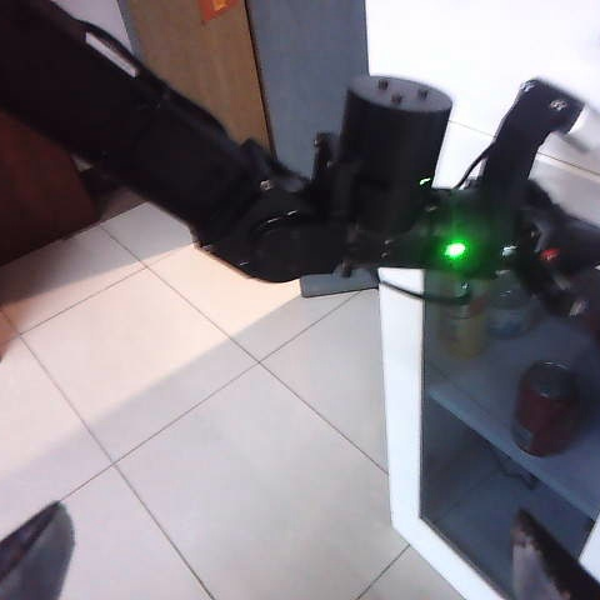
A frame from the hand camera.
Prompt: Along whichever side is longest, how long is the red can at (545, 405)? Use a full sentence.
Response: The overall length of the red can at (545, 405) works out to 117 millimetres.

